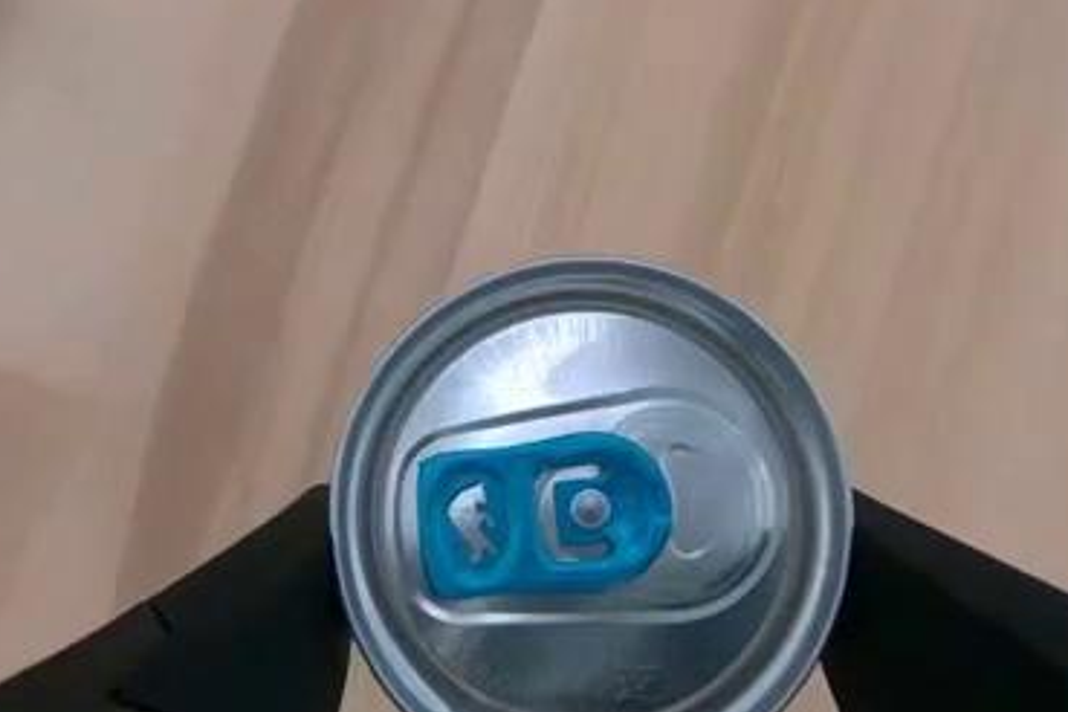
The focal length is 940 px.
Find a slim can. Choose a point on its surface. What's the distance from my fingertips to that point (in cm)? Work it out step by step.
Where the fingertips would meet: at (591, 516), depth ≈ 10.9 cm
Slim can: at (588, 510), depth ≈ 9.4 cm
Forward = object depth − fingertip depth = 9.4 − 10.9 = -1.5 cm
Right of the fingertips ≈ -0.2 cm
Down from the fingertips ≈ -0.3 cm
Distance = √(forward² + right² + down²) = √((-1.5)² + (-0.2)² + (-0.3)²) = 1.5 cm
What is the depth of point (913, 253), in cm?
24.5
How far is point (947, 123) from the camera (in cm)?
24.8
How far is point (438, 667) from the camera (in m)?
0.093
